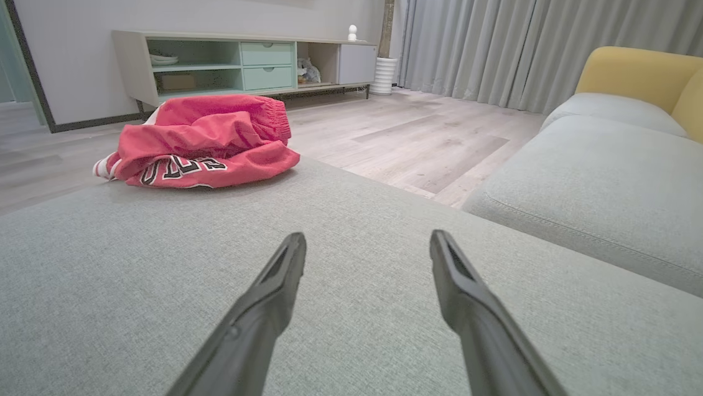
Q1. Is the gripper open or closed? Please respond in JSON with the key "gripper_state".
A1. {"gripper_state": "open"}

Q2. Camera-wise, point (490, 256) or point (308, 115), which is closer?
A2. point (490, 256)

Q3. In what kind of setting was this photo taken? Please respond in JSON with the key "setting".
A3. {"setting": "an indoor living room"}

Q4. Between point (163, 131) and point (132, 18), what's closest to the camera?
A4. point (163, 131)

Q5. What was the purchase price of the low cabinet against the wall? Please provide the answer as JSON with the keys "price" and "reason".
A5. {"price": null, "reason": "The purchase price cannot be determined from the photo."}

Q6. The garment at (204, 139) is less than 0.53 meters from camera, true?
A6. Yep

